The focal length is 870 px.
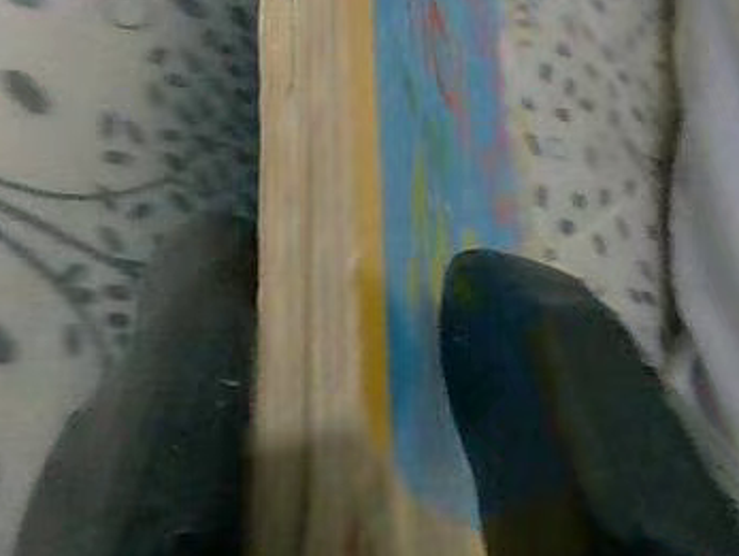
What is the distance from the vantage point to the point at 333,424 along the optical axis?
0.230 ft

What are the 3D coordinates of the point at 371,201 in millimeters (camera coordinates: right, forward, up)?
(0, 84, 8)

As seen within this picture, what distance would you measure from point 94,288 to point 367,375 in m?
0.069

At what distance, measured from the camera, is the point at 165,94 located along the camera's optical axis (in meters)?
0.147

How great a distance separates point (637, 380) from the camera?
0.072 metres

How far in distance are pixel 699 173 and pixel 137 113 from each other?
0.255 meters

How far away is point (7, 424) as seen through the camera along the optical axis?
114mm

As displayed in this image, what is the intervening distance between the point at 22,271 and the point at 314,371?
6.6cm

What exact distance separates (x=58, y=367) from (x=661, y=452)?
0.281ft

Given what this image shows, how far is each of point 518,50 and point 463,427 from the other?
0.184 meters

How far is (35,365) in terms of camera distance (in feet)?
0.389

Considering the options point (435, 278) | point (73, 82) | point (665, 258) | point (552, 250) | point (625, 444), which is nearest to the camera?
point (625, 444)

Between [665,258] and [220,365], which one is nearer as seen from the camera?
[220,365]

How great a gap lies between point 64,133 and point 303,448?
0.082 meters

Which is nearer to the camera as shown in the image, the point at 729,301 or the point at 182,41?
the point at 182,41

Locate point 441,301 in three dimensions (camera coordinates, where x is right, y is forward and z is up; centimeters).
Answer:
(0.8, 9.9, -0.3)

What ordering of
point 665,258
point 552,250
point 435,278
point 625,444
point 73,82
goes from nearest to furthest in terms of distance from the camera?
1. point 625,444
2. point 435,278
3. point 73,82
4. point 552,250
5. point 665,258

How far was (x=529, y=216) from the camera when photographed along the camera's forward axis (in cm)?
24.2

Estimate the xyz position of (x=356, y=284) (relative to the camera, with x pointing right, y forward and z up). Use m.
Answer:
(-0.001, 0.076, 0.000)

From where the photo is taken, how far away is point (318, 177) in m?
0.083

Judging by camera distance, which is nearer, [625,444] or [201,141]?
[625,444]

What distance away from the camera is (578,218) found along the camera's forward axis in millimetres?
263

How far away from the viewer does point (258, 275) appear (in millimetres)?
79
